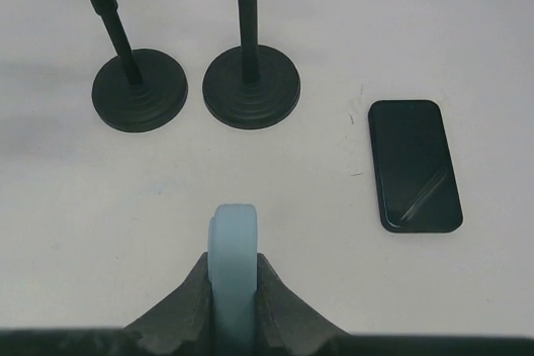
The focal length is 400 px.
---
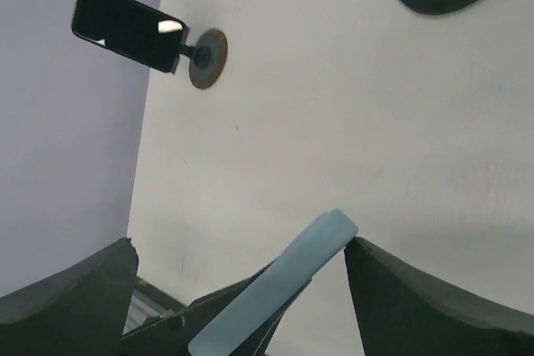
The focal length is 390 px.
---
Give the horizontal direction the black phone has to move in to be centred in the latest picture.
right

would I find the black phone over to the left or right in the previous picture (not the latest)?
right

